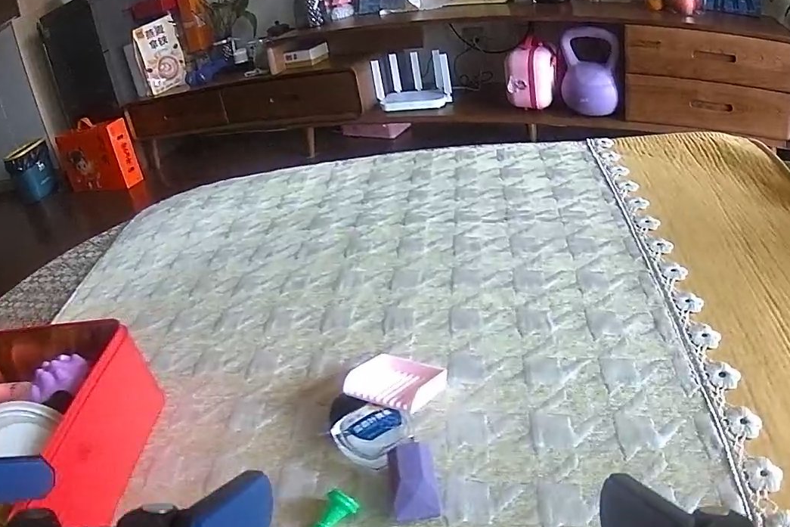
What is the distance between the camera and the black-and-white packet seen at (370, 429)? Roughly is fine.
Roughly 279 mm

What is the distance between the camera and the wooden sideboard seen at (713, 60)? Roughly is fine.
Roughly 1255 mm

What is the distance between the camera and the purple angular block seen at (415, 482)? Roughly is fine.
Roughly 252 mm

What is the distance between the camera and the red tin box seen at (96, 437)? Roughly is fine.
Roughly 266 mm

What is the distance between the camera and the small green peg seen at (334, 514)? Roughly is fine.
Roughly 251 mm

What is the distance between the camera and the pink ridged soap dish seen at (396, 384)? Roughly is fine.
Roughly 302 mm

